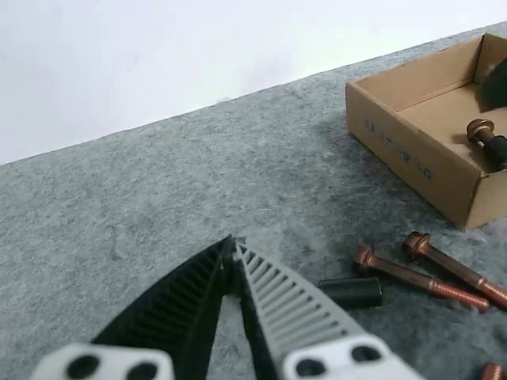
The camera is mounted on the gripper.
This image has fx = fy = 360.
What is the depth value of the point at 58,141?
~44.8 cm

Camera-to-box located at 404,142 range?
~25.8 cm

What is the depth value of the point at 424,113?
~33.8 cm

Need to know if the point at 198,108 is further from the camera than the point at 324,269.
yep

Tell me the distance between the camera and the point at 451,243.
~22.7 cm

